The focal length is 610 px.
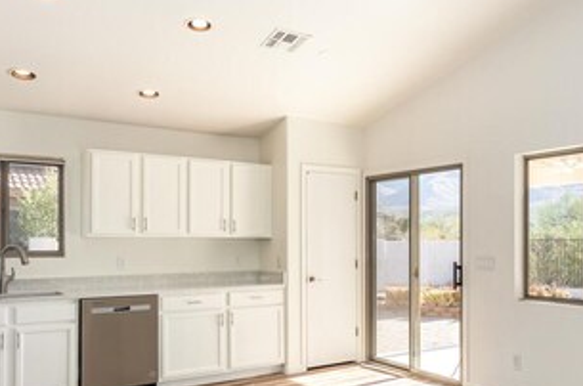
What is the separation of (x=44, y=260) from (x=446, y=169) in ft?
11.6

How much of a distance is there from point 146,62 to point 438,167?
2.50m

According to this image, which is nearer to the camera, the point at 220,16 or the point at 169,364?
the point at 220,16

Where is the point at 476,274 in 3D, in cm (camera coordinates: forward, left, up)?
(495, -156, -68)

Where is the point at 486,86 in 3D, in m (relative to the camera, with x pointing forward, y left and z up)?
(4.91, -1.60, 0.87)

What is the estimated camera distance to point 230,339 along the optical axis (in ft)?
18.9

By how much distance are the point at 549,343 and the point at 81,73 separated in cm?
402

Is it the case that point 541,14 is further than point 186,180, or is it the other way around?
point 186,180

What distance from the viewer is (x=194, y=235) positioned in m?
6.04

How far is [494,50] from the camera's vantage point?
15.9 ft

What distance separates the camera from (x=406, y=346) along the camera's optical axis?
19.4ft

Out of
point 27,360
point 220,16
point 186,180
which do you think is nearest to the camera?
point 220,16

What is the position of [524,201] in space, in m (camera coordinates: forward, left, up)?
(4.65, -1.85, -0.06)

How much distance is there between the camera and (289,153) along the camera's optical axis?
19.8ft

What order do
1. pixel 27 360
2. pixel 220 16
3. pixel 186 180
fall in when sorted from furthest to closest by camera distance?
pixel 186 180
pixel 27 360
pixel 220 16

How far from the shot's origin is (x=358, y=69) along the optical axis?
5.13 m

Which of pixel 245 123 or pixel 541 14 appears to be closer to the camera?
pixel 541 14

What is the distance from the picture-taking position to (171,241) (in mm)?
6230

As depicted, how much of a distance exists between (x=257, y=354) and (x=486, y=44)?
3.45 meters

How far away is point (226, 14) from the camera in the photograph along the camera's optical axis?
13.9 feet

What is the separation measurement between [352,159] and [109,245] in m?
2.43

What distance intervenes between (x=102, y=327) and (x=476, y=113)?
354cm

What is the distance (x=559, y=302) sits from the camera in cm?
429
